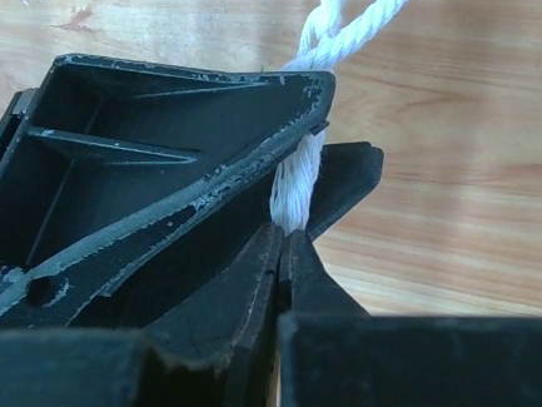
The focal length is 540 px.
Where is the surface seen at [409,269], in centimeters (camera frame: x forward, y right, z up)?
(23.2, 6.1, -2.9)

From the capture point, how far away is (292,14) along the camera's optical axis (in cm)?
21.3

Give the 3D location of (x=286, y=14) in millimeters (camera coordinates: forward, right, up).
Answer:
(215, 6, 77)

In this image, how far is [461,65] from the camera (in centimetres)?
19.0

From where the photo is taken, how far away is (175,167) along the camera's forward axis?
0.134m

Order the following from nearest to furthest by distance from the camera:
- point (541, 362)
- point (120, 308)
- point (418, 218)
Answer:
1. point (541, 362)
2. point (120, 308)
3. point (418, 218)

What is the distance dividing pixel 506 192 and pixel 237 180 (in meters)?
0.123

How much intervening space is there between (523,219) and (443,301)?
0.051 m

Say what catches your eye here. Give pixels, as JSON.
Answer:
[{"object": "white cord", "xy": [372, 15]}]

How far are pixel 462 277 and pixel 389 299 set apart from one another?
36 mm

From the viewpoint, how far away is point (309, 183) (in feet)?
0.479

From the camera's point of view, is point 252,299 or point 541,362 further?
point 252,299

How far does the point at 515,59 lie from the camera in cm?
18.1

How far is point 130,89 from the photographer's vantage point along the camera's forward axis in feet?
0.492

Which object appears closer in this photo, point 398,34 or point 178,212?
point 178,212

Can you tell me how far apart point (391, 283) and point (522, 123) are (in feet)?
0.297

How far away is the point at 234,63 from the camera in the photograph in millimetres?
235

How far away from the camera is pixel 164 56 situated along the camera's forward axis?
0.251m
